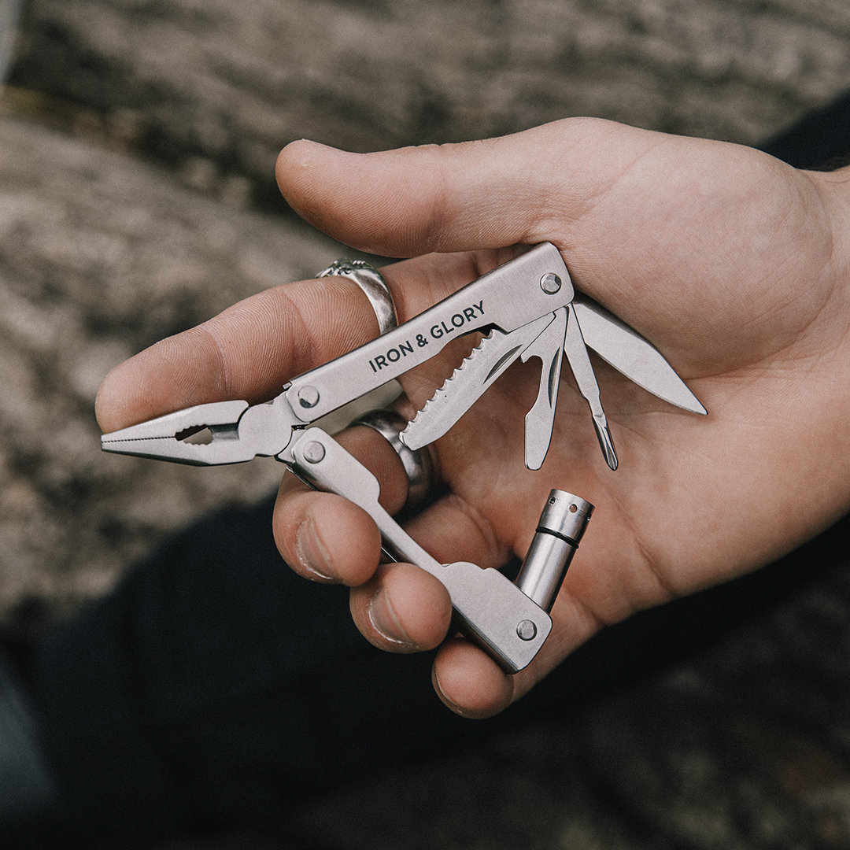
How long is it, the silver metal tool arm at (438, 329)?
6.3 cm.
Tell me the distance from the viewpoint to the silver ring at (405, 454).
24.7 cm.
